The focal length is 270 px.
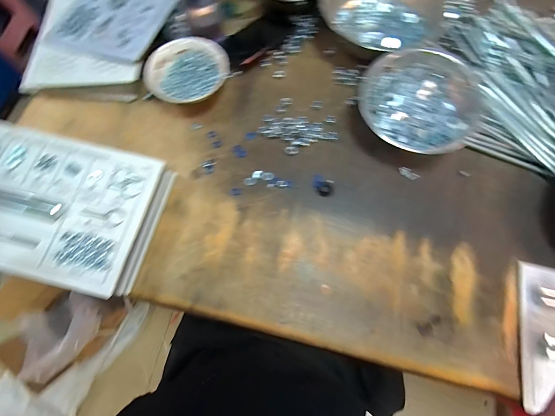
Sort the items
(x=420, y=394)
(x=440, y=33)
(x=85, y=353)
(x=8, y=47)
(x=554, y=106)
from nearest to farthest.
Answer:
(x=554, y=106), (x=440, y=33), (x=85, y=353), (x=420, y=394), (x=8, y=47)

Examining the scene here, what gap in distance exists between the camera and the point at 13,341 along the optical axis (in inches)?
31.61

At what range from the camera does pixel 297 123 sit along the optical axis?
0.54m

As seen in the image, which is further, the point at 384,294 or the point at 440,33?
the point at 440,33

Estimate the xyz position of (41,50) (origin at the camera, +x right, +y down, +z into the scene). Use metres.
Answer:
(-0.484, -0.323, 0.558)

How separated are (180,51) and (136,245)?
0.40 meters

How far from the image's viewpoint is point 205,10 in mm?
542

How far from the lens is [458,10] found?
0.62m

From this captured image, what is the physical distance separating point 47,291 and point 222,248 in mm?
805

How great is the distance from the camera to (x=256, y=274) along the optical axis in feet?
1.53

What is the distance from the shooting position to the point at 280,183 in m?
0.51

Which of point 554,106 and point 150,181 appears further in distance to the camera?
point 554,106

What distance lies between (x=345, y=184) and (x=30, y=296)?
1041mm

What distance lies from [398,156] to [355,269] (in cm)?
23.5

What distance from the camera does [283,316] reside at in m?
0.44

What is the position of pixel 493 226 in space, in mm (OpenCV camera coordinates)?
(400, 34, 498)

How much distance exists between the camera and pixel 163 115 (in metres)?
0.56

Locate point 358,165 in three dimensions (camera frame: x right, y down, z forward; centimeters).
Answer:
(15.5, -8.0, 51.6)

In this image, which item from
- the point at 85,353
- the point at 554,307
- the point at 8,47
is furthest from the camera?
the point at 8,47

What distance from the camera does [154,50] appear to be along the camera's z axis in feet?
1.76

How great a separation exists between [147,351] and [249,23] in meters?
1.18

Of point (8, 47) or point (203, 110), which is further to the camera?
point (8, 47)

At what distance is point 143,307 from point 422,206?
1009mm
